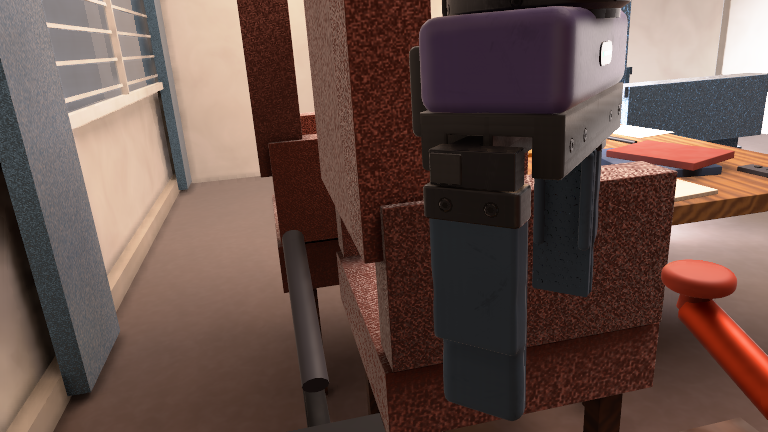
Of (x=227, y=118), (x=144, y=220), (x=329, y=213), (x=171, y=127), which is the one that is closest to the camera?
(x=329, y=213)

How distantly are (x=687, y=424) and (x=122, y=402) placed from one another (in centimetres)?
167.9

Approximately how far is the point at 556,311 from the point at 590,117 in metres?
0.789

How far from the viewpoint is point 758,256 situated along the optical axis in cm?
246.9

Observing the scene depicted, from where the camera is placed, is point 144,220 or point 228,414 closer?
point 228,414

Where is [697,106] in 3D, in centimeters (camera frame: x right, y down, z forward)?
(151.4, -52.9, 260.9)

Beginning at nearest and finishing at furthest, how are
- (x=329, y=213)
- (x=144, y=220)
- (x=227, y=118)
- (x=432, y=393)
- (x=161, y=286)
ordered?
(x=432, y=393) → (x=329, y=213) → (x=161, y=286) → (x=144, y=220) → (x=227, y=118)

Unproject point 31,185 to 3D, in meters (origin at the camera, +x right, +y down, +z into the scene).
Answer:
(-1.001, -0.087, 1.534)

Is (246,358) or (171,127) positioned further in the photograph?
(171,127)

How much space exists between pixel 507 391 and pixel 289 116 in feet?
4.211

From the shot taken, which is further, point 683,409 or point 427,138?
point 683,409

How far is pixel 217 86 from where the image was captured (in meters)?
4.365

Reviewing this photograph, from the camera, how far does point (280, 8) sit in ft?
4.313

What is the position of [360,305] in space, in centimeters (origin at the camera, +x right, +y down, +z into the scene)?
(-4.9, 18.7, 113.1)

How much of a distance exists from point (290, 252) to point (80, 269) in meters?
1.280

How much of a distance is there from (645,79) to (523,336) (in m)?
5.762

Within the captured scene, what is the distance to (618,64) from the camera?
8.38 inches

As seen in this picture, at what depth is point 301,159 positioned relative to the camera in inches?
55.81

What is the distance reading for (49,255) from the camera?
160.0 cm

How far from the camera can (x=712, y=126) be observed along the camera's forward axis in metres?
2.661

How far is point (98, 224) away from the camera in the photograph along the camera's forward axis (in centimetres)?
246.9

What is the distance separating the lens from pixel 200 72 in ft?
14.130

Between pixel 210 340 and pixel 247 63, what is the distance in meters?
1.162
